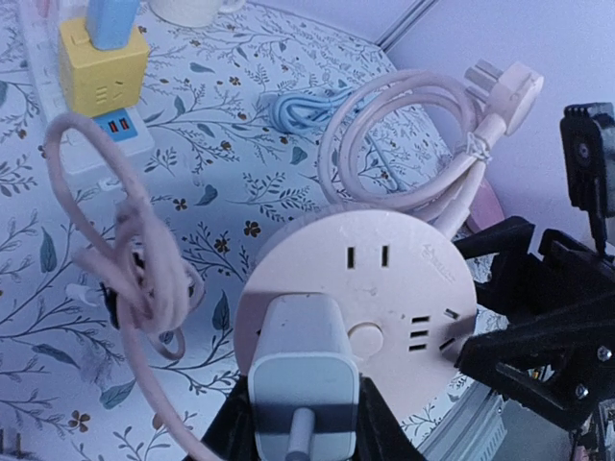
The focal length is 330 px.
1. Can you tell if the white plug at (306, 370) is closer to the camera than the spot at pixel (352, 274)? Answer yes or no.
Yes.
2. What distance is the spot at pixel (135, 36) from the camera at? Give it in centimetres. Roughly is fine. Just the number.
19
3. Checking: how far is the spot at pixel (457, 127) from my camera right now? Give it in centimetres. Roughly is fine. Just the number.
67
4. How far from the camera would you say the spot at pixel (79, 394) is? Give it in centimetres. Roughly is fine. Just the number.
16
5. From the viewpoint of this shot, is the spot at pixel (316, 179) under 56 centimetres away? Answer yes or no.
Yes.
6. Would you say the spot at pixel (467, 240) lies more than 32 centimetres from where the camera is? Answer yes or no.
No.
